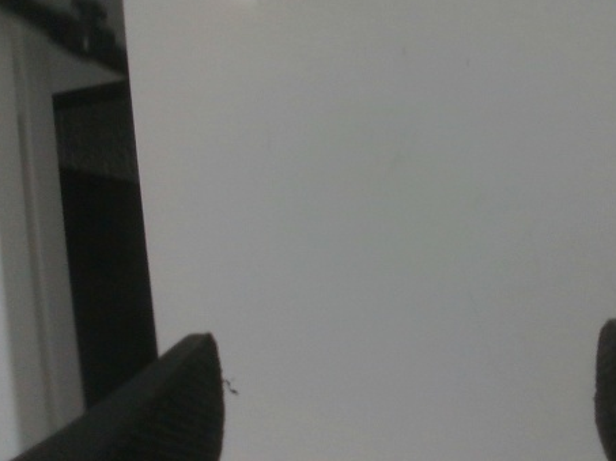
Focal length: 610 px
In the gripper's forward direction, the gap from the tips to the black pole near (x=82, y=33) measures 14.3 in.
With respect to the gripper tips, the lateral displacement of the black pole near (x=82, y=33) is 8.9 in left.
